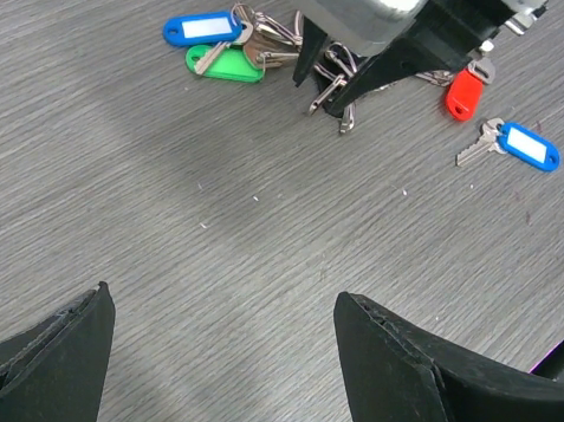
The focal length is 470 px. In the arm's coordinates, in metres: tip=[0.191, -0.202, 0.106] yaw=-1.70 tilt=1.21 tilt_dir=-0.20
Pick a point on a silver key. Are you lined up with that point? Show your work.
Silver key: pixel (487, 144)
Spot straight below the gripper: (194, 342)
Error right in the picture: about 0.191 m
Error up in the picture: about 0.132 m
Picture right, in the arm's axes = (cos(yaw), sin(yaw)) = (cos(-1.70), sin(-1.70)) = (-0.129, -0.992)
Picture up, in the arm's axes = (-sin(yaw), cos(yaw)) = (0.992, -0.129)
Move = error right * picture right + error up * picture up = 0.191 * (-0.129, -0.992) + 0.132 * (0.992, -0.129) = (0.106, -0.207) m
Goal = tip + move = (0.191, -0.202) + (0.106, -0.207) = (0.297, -0.409) m
Length of the move = sqrt(0.106^2 + (-0.207)^2) = 0.233 m
Lined up (within 0.02 m)? 0.233 >= 0.02, so no
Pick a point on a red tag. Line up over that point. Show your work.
Red tag: pixel (466, 89)
Spot straight below the gripper: (194, 342)
Error right in the picture: about 0.179 m
Error up in the picture: about 0.170 m
Picture right, in the arm's axes = (cos(yaw), sin(yaw)) = (cos(-1.70), sin(-1.70)) = (-0.129, -0.992)
Picture up, in the arm's axes = (-sin(yaw), cos(yaw)) = (0.992, -0.129)
Move = error right * picture right + error up * picture up = 0.179 * (-0.129, -0.992) + 0.170 * (0.992, -0.129) = (0.146, -0.199) m
Goal = tip + move = (0.191, -0.202) + (0.146, -0.199) = (0.337, -0.401) m
Length of the move = sqrt(0.146^2 + (-0.199)^2) = 0.247 m
Lined up before moving (within 0.02 m)? 0.247 >= 0.02, so no
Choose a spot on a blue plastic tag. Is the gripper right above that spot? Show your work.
Blue plastic tag: pixel (206, 27)
Spot straight below the gripper: (194, 342)
Error right in the picture: about 0.001 m
Error up in the picture: about 0.187 m
Picture right, in the arm's axes = (cos(yaw), sin(yaw)) = (cos(-1.70), sin(-1.70)) = (-0.129, -0.992)
Picture up, in the arm's axes = (-sin(yaw), cos(yaw)) = (0.992, -0.129)
Move = error right * picture right + error up * picture up = 0.001 * (-0.129, -0.992) + 0.187 * (0.992, -0.129) = (0.185, -0.025) m
Goal = tip + move = (0.191, -0.202) + (0.185, -0.025) = (0.376, -0.227) m
Length of the move = sqrt(0.185^2 + (-0.025)^2) = 0.187 m
Lined up (within 0.02 m)? 0.187 >= 0.02, so no
